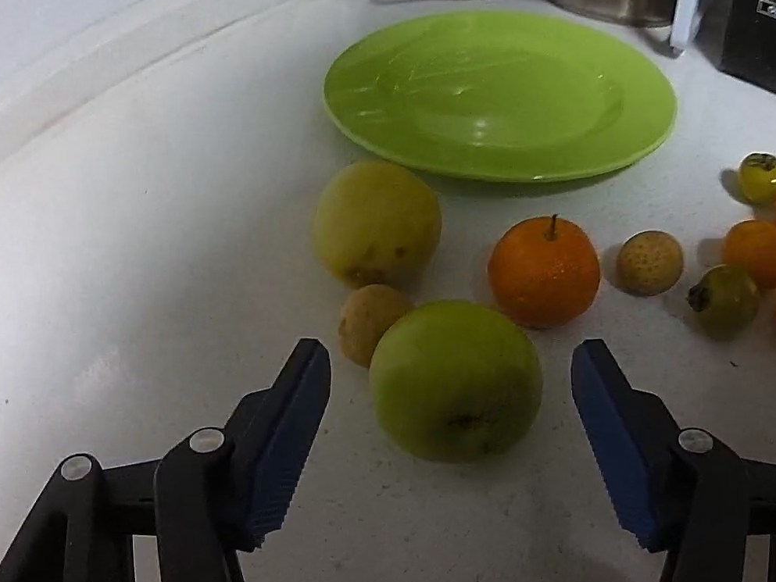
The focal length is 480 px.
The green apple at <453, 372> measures 0.046 m across.
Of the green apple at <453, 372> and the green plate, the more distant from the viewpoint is the green plate.
